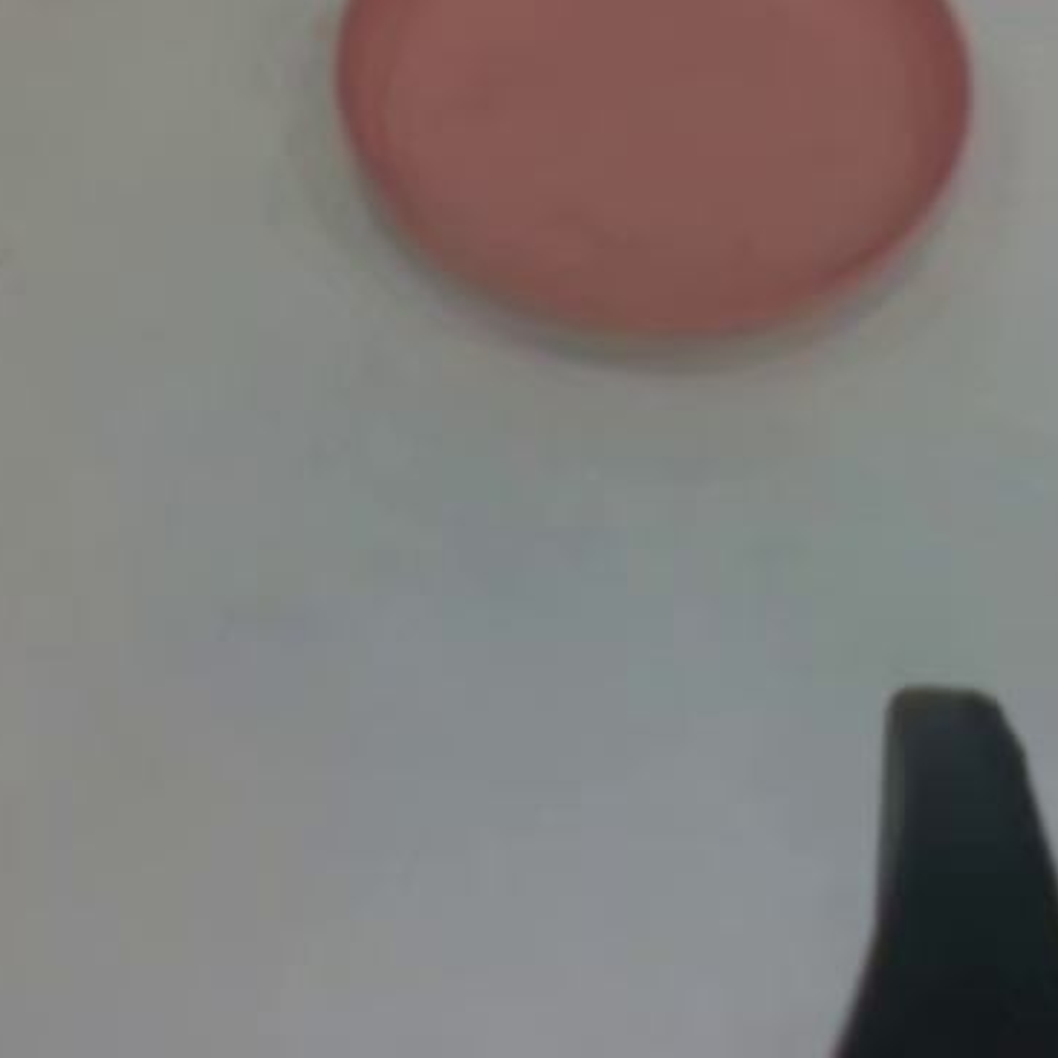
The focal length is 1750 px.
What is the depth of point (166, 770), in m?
0.449
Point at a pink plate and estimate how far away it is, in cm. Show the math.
Position in the image: (657, 82)
Edge pixels: (339, 89), (966, 89)
Apparent span = 966 − 339 = 627 px
Real span ≈ 19.6 cm
Depth = focal length × real span ÷ apparent span = 1750 × 19.6 ÷ 627 = 54.7 cm
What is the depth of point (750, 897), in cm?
43.6
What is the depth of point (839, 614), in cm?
47.5
